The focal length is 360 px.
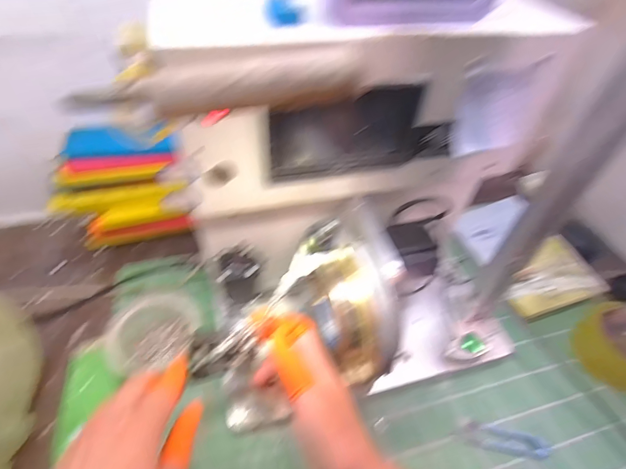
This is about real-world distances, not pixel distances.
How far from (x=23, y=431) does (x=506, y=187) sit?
2.421ft

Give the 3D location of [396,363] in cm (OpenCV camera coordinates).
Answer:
(9.9, 15.2, 43.1)

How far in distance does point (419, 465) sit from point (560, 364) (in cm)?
21.6

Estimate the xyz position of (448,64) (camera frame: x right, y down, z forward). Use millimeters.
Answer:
(110, -138, 295)

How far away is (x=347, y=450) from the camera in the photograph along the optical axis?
10.37 inches

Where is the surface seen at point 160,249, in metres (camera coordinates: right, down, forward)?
(-0.233, 0.023, 0.556)

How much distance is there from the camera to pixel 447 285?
1.633ft

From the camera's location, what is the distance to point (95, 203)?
0.510 meters

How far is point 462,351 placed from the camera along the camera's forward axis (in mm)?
421

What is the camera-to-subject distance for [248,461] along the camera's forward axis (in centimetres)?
36.9

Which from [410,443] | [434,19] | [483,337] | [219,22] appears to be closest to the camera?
[219,22]

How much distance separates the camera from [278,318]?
0.338 m

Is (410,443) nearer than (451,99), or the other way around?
(451,99)

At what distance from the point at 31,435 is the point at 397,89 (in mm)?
485

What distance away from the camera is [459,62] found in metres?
0.297

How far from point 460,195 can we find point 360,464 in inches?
12.63

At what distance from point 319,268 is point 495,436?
0.266 metres

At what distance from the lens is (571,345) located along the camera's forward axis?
18.92 inches

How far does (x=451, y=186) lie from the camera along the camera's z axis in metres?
0.420

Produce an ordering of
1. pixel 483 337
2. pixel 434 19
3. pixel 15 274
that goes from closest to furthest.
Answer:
pixel 434 19
pixel 483 337
pixel 15 274

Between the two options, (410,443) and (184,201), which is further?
(410,443)

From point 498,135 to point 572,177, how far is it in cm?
7.5

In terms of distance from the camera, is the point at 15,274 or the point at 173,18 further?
the point at 15,274
